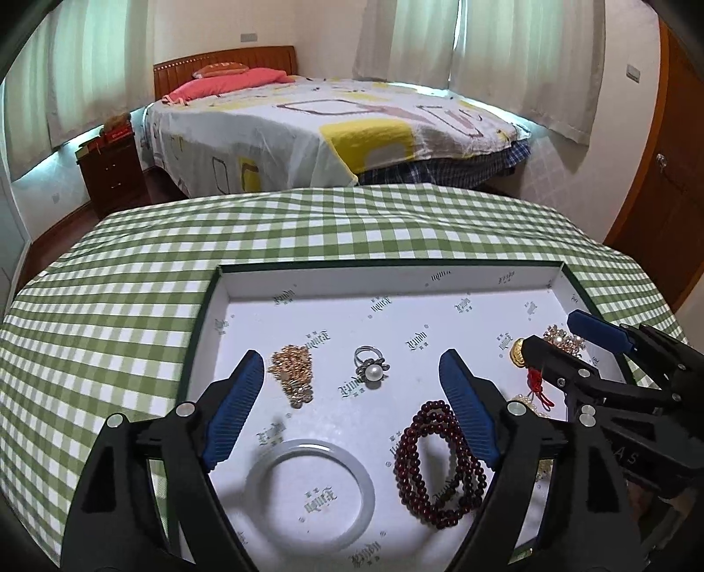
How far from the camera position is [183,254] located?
24.3 cm

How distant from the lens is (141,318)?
184mm

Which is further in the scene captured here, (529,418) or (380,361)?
(380,361)

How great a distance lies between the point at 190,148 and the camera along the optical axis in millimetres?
719

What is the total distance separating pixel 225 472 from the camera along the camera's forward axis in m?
0.114

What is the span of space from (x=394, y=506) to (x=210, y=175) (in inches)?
33.23

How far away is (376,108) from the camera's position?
57.1cm

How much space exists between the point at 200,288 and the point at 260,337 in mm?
83

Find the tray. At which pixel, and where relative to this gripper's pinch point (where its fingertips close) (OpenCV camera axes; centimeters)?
[246, 287], offset (-8.2, -3.3, 6.9)

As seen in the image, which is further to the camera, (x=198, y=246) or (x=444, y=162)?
(x=444, y=162)

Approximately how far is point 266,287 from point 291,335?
0.043m

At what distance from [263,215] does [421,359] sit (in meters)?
0.236

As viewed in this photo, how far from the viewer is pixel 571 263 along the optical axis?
0.914ft

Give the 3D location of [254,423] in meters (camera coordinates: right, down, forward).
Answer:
(-0.059, 0.083, 0.140)

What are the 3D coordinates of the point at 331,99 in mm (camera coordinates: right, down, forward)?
(-60, -522, 639)

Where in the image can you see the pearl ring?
[372, 367]

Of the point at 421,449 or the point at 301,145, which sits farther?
the point at 301,145

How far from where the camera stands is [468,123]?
831 mm

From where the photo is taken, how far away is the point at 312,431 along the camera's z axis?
0.461ft
